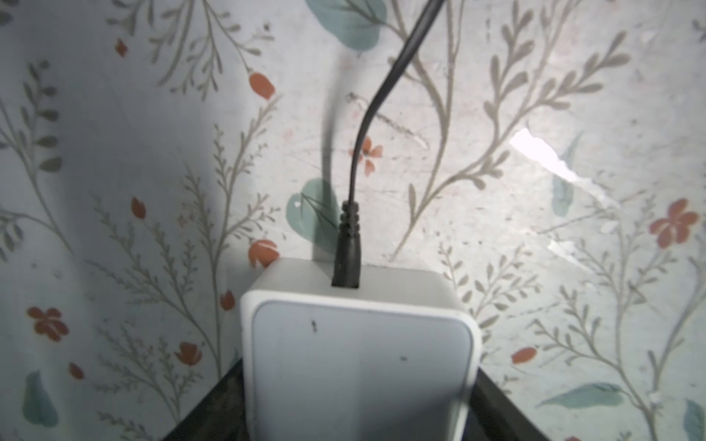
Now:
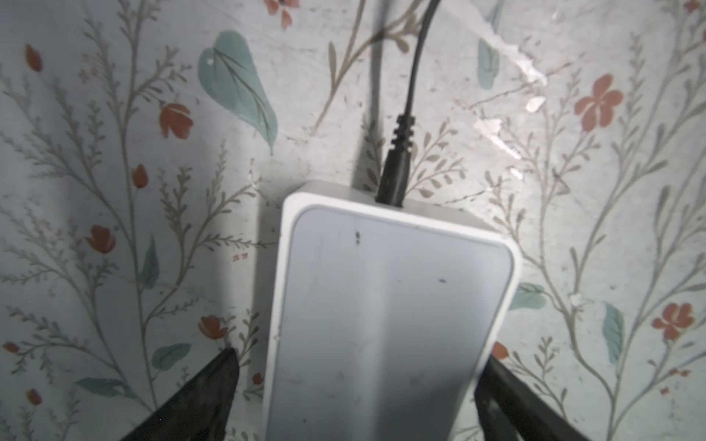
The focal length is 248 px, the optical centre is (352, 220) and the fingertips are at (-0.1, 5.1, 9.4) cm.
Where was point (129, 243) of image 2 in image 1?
[214, 356]
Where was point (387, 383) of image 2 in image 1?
out of view
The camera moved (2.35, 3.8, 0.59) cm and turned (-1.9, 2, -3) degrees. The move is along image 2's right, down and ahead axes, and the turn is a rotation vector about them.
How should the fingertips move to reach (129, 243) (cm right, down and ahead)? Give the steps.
Match in image 1: (214, 356)
Lens distortion: small, but non-square pixels can throw off triangulation
Depth by eye ≈ 9.7 cm
Right of the camera = (x - centre x) · depth / focal length = (129 - 352) · 9.7 / 248 = -8.7 cm
Down from the camera = (y - centre y) · depth / focal length = (243 - 220) · 9.7 / 248 = 0.9 cm
Offset = (right, down, depth) - fingertips = (-8.7, 0.9, 9.7) - (-0.1, 5.1, 9.4) = (-8.6, -4.2, 0.3) cm
Is that point where the fingertips would close? no
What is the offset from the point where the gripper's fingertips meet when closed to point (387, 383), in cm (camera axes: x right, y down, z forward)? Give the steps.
Match in image 1: out of view, so can't triangulate
Depth by eye ≈ 8.4 cm
Right of the camera ≈ 1.2 cm
Down from the camera ≈ 5.2 cm
Offset = (right, down, depth) - fingertips = (1.2, 5.2, 8.4) - (-0.1, 5.1, 9.4) = (1.3, 0.1, -1.0) cm
Is that point where the fingertips would close? yes
